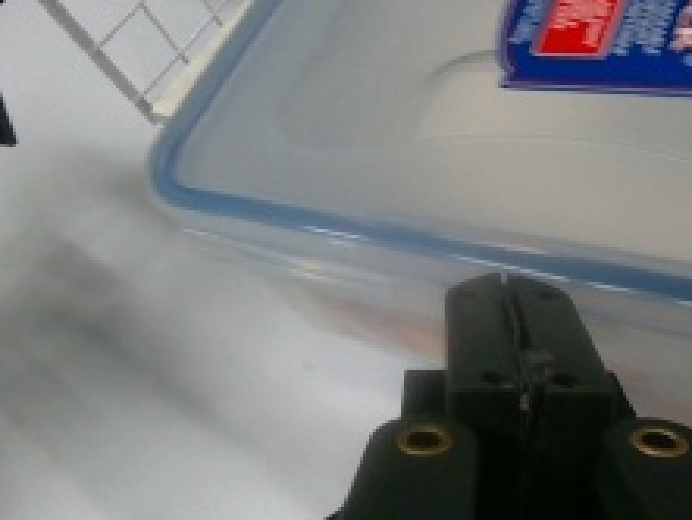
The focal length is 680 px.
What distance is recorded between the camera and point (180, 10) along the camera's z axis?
0.374m

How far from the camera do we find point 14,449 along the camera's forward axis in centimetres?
24.5

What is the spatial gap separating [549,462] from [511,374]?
1.1 centimetres

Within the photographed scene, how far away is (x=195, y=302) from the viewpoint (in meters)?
0.250

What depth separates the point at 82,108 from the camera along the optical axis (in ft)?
1.179

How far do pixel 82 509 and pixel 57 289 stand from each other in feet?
0.322

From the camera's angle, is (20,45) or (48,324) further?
(20,45)

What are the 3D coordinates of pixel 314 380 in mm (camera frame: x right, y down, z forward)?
(-9, 37, 209)

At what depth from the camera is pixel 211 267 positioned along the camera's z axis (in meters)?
0.256

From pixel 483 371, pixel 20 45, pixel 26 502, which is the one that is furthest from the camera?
pixel 20 45

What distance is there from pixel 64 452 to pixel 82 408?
0.61 inches

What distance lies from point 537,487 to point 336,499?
0.119m

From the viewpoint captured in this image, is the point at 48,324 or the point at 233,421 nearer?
the point at 233,421

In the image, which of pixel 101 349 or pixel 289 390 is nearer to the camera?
pixel 289 390

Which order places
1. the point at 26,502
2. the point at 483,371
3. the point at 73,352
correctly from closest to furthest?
the point at 483,371 → the point at 26,502 → the point at 73,352

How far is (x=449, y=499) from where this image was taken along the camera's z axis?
60mm

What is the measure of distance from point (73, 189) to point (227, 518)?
0.184 m

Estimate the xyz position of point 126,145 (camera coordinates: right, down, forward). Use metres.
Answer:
(-0.097, -0.051, 0.324)

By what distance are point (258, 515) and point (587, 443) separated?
139 millimetres

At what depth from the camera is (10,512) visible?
22.9 centimetres

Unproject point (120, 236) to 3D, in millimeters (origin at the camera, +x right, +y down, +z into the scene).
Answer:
(-89, -9, 288)

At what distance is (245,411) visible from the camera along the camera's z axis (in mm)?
213

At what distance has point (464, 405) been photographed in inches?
2.95
